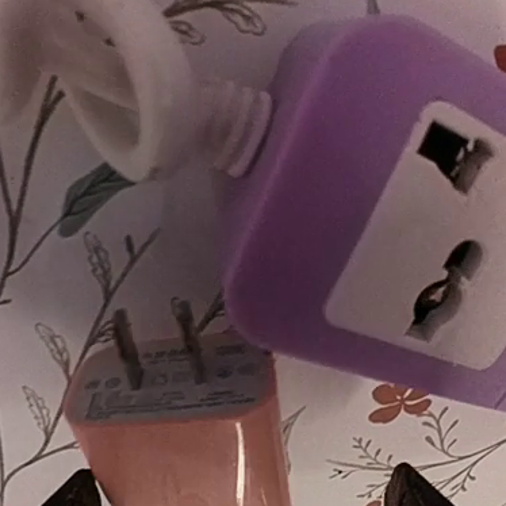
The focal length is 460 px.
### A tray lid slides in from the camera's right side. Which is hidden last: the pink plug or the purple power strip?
the pink plug

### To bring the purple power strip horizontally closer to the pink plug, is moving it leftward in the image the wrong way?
no

